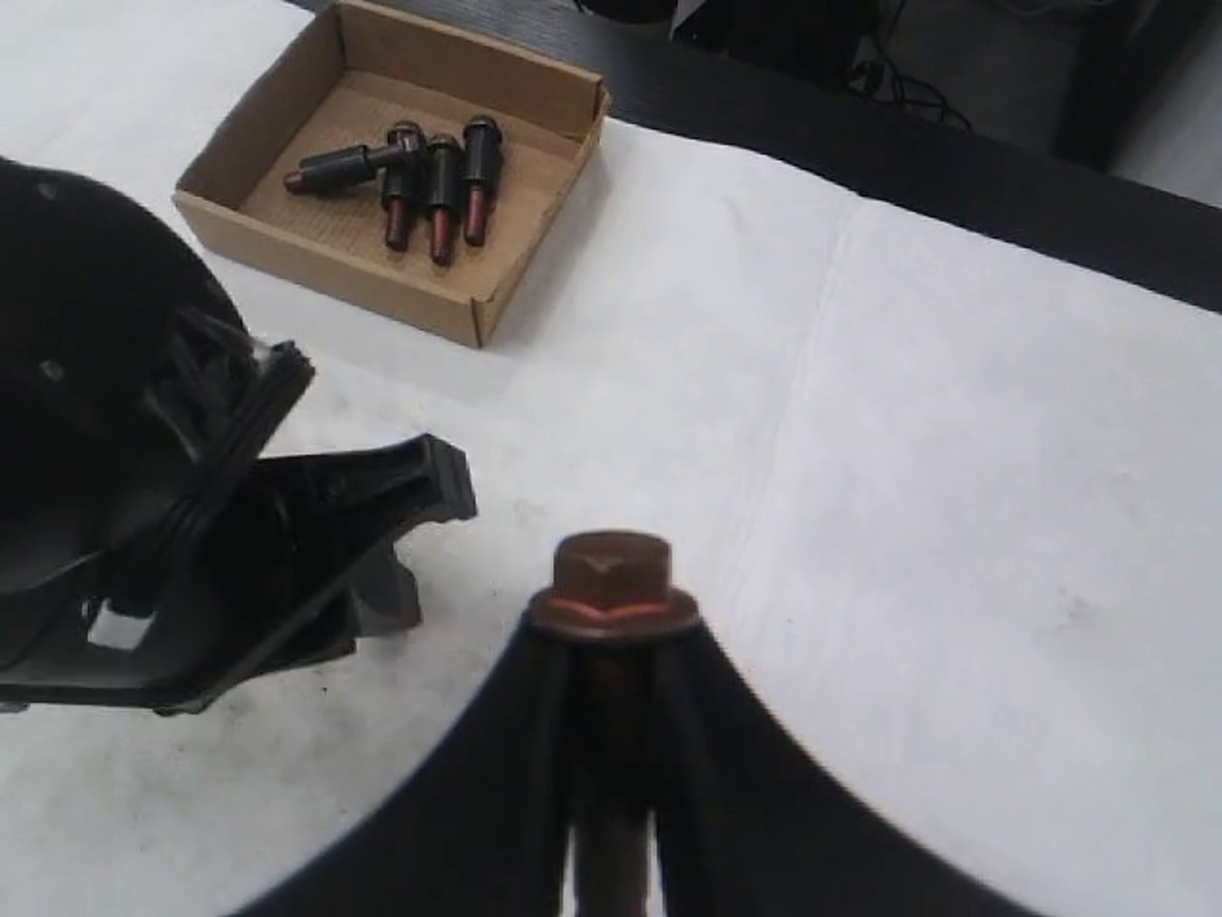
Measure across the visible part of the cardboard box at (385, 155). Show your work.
Physical size: about 16.7 cm
Edges: (239, 101), (554, 219)
Size in the image = sqrt((554 - 239)^2 + (219 - 101)^2) = 336 px
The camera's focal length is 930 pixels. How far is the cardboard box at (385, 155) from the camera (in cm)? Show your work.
Distance from the camera = focal length * physical size / size in the image = 930 * 16.7 / 336 = 46.2 cm
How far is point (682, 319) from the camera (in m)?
0.462
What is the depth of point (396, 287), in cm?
42.3
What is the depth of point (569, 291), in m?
0.467
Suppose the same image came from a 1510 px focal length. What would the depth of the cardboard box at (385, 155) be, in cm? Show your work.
Distance from the camera = focal length * physical size / size in the image = 1510 * 16.7 / 336 = 75.1 cm
